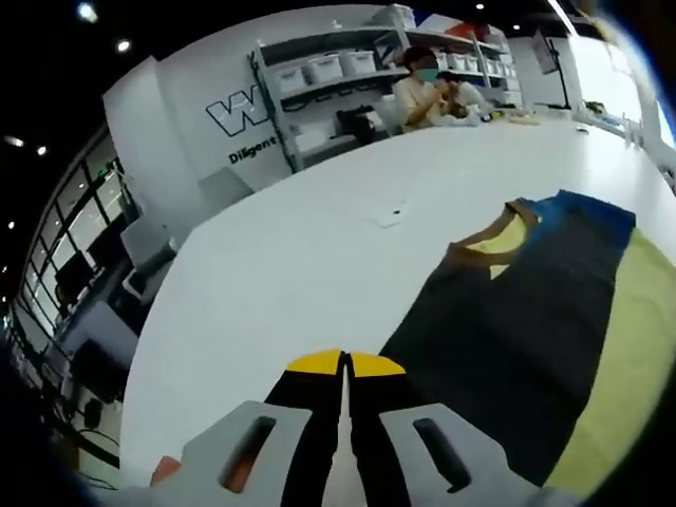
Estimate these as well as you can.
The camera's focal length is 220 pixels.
Measured from the camera, the farther of the white table at pixel (285, 275) and the garment at pixel (508, 317) is the white table.
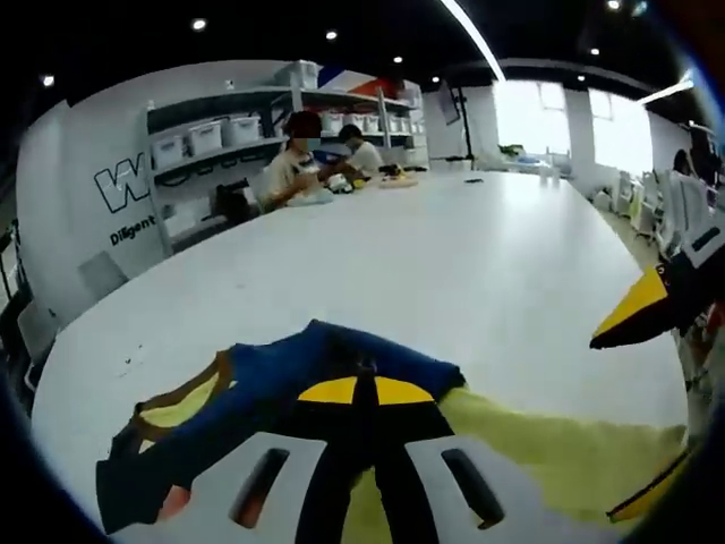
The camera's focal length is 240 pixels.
Measured from the camera, the farther of the tabletop at pixel (488, 272) and the point at (363, 98) is the point at (363, 98).
